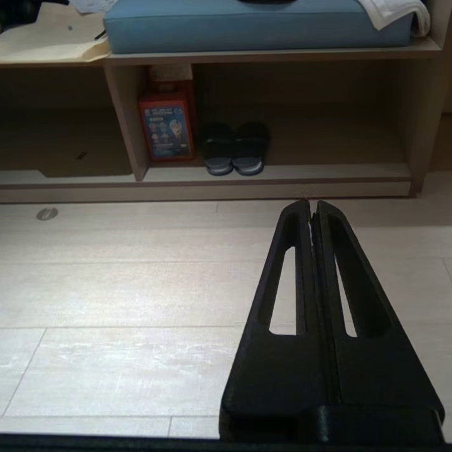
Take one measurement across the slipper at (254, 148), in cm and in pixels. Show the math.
True size ≈ 9.4 cm
Opposite edges: (235, 147), (266, 150)
Size in pixels = √((266 − 235)² + (150 − 147)²) = 31 px
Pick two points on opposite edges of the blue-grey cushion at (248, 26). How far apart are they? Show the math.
True size ≈ 69.8 cm
Opposite edges: (105, 26), (410, 26)
Size in pixels = 410 − 105 = 305 px
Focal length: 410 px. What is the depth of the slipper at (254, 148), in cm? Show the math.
Depth = focal length × true size ÷ size in pixels = 410 × 9.4 ÷ 31 = 124.3 cm
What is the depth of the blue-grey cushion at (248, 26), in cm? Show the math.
Depth = focal length × true size ÷ size in pixels = 410 × 69.8 ÷ 305 = 93.8 cm
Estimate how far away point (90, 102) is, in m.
1.534
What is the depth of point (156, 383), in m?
0.795
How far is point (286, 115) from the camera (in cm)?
147.6
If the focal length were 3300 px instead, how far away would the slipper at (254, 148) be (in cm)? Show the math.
Depth = focal length × true size ÷ size in pixels = 3300 × 9.4 ÷ 31 = 1000.6 cm
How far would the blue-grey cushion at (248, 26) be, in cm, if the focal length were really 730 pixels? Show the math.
Depth = focal length × true size ÷ size in pixels = 730 × 69.8 ÷ 305 = 167.1 cm
